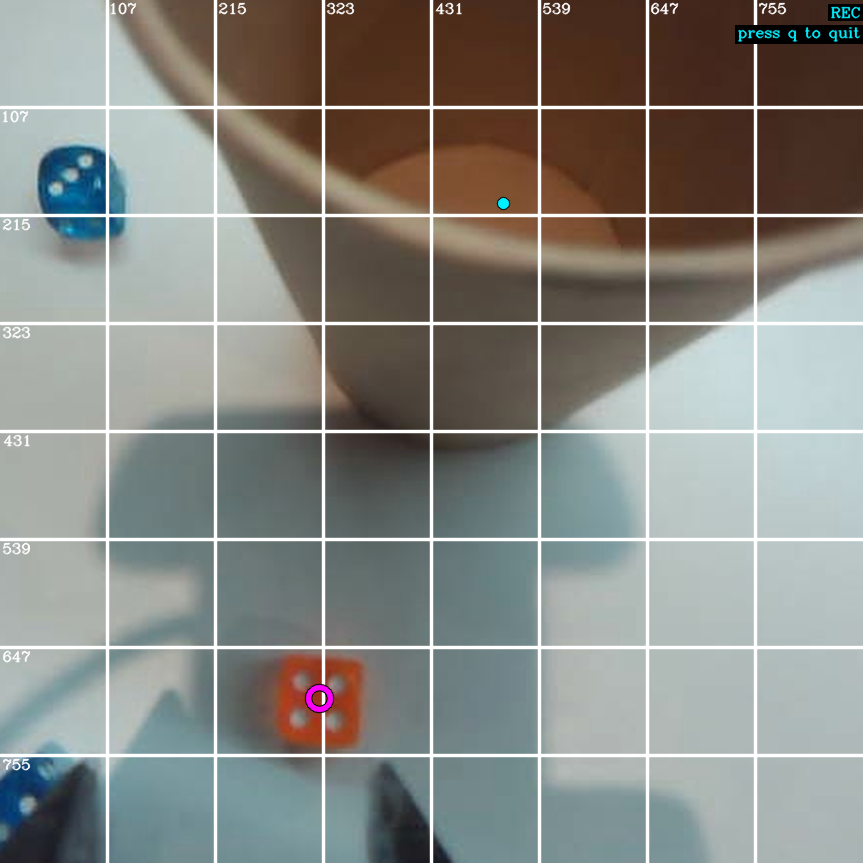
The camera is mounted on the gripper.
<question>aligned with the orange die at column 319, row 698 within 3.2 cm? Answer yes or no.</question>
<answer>Yes</answer>
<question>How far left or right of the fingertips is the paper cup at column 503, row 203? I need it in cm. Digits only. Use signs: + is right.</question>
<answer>3.8</answer>
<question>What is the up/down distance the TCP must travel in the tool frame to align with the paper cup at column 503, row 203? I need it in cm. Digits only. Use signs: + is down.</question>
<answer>-3.3</answer>
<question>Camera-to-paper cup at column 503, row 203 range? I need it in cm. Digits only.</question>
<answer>15.0</answer>
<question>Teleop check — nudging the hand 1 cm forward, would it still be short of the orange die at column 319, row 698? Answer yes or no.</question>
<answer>Yes</answer>
